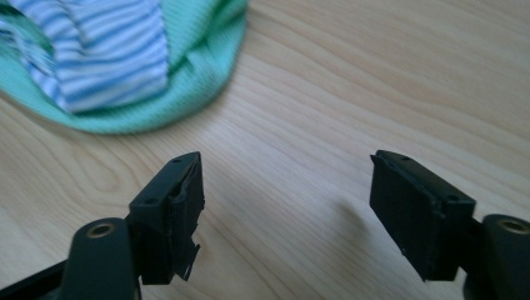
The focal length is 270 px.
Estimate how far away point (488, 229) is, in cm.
6.0
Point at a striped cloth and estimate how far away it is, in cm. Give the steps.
Location: (101, 70)
Opposite edges: (20, 56), (166, 56)
Apparent size = 166 − 20 = 146 px
Physical size ≈ 7.6 cm
Depth = focal length × physical size ÷ apparent size = 270 × 7.6 ÷ 146 = 14.1 cm
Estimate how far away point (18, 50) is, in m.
0.144
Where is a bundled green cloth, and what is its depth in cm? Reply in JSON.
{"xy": [205, 23], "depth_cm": 14.5}
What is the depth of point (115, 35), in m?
0.144
